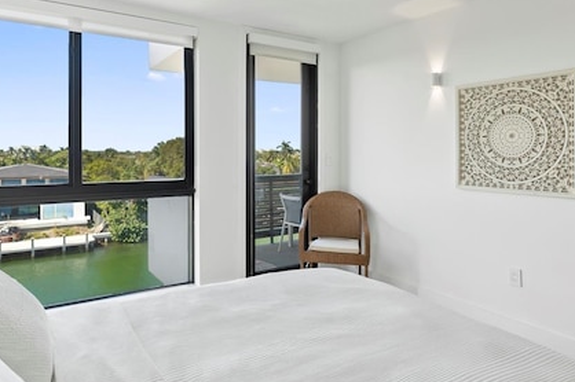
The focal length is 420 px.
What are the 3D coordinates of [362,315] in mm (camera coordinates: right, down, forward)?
(311, 522, 1878)

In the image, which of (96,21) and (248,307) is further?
(96,21)

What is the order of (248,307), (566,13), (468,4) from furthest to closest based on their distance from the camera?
1. (468,4)
2. (566,13)
3. (248,307)

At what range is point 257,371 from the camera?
1392mm

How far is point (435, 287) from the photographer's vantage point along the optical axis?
371 centimetres

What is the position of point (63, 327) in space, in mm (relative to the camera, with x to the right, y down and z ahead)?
(-904, 547, 1678)

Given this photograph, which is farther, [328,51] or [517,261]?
[328,51]

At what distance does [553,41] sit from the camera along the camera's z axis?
284 centimetres

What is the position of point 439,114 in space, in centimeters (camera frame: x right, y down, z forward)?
(126, -65, 358)

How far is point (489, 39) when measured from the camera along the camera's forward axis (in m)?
3.18

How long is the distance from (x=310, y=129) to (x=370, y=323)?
2.91 metres

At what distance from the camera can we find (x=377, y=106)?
410cm

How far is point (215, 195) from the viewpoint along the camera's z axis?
3716mm

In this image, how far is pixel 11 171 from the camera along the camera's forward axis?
2.86 m

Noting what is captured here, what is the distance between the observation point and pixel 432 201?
3683 mm

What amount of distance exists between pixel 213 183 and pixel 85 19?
65.7 inches

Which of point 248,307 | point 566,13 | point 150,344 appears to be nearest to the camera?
point 150,344

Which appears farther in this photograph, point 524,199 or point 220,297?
point 524,199

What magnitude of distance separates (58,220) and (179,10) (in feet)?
6.35

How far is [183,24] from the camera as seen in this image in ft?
11.1

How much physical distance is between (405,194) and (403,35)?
1453mm

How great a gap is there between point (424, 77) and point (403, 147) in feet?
2.11

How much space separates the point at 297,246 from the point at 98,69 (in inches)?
101
